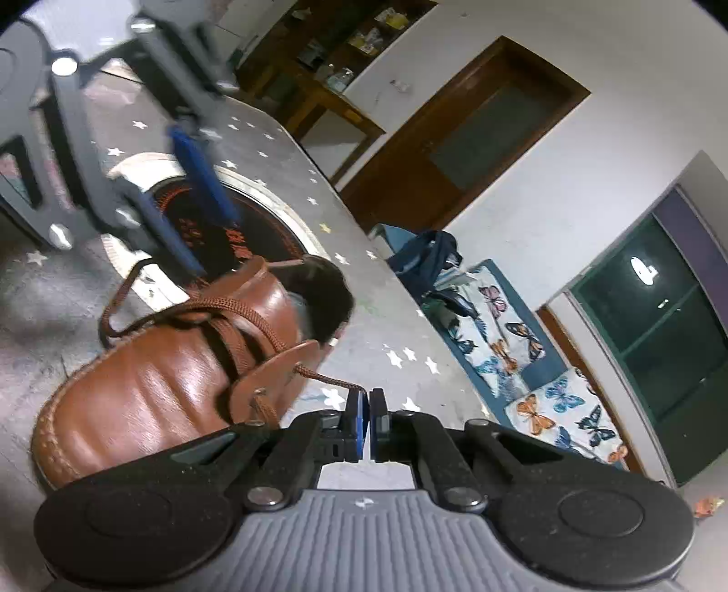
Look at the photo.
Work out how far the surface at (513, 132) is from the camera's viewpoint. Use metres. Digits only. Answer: 2.068
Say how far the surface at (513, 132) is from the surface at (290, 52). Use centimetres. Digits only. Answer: 321.3
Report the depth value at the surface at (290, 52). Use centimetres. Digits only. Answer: 336.3
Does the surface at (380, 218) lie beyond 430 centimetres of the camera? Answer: no
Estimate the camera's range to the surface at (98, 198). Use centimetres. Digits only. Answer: 7.9
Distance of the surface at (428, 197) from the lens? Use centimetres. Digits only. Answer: 243.8
